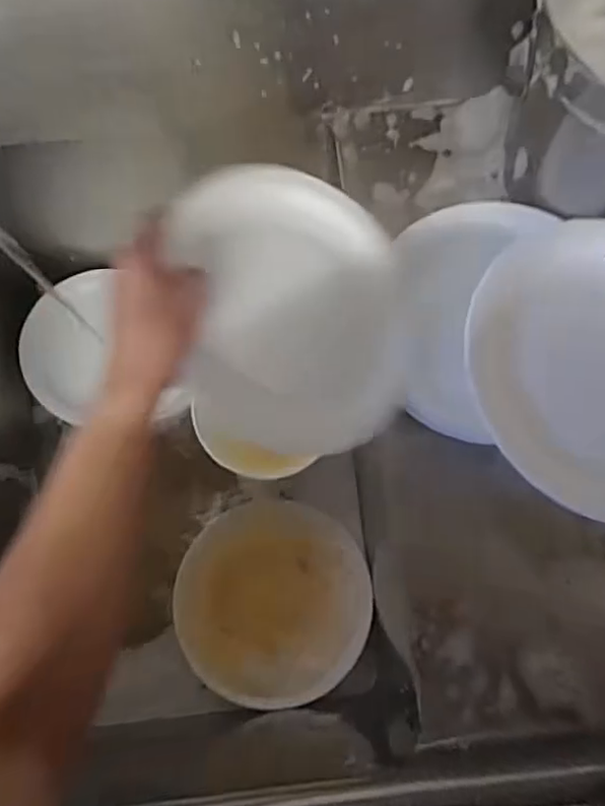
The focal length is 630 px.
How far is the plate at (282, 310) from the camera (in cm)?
51.7
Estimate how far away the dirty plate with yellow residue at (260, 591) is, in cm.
81.3
